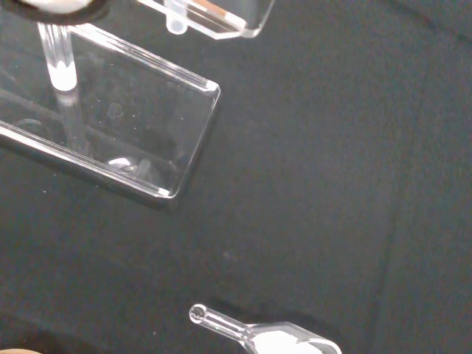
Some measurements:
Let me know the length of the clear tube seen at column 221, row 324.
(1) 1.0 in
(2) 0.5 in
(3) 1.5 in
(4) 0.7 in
3
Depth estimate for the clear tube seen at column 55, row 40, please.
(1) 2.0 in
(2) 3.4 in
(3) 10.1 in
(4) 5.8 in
3
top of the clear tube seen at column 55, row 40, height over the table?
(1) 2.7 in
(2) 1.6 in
1
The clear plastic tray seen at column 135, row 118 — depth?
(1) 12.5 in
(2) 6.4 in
1
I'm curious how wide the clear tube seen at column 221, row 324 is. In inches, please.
0.4 in
